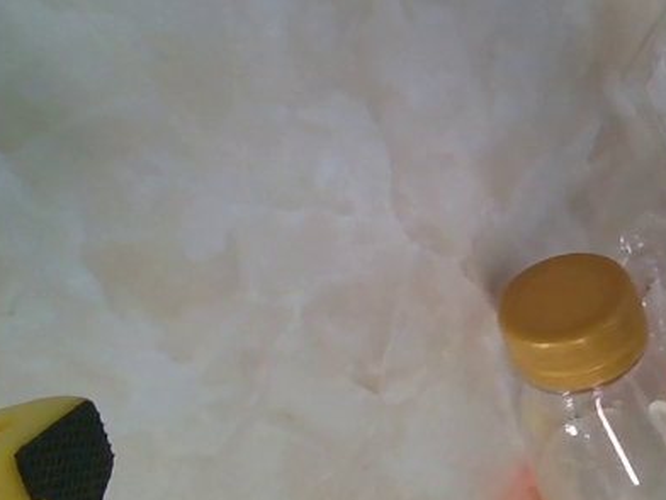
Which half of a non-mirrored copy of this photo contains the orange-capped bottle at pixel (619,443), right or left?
Right
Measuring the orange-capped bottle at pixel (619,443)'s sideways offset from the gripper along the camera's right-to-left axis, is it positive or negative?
Negative
